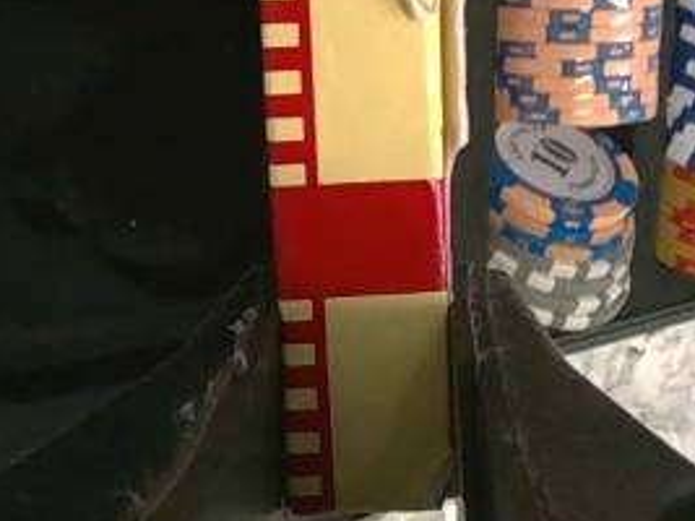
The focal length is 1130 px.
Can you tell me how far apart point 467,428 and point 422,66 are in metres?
0.041

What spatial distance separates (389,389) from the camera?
0.433ft

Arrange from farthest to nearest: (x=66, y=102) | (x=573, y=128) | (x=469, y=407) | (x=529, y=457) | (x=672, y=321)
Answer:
(x=672, y=321), (x=573, y=128), (x=66, y=102), (x=469, y=407), (x=529, y=457)

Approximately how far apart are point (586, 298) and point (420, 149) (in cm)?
12.3

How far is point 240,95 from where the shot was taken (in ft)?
0.650

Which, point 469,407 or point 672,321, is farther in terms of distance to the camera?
point 672,321

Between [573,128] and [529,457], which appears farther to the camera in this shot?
[573,128]

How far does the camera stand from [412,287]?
12.9 centimetres

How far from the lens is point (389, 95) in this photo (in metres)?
0.125

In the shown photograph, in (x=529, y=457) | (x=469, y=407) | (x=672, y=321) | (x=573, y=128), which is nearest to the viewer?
(x=529, y=457)

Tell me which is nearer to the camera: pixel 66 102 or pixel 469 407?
pixel 469 407

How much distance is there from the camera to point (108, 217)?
0.632 feet

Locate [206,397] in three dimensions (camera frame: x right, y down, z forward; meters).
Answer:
(-0.012, 0.011, 0.100)

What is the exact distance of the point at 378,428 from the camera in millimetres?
133

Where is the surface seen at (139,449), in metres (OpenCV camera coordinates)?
(-0.016, 0.014, 0.089)

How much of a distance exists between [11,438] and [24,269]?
0.093ft

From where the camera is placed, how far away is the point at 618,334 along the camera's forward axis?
10.38 inches

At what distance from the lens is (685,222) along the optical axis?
261mm

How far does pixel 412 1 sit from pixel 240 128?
8.2cm

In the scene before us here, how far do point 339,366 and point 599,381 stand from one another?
8.96 inches

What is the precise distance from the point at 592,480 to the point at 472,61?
0.153 meters

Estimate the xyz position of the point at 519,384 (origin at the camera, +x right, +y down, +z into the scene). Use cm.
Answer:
(1.5, 1.1, 10.0)

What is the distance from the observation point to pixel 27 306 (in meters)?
0.191
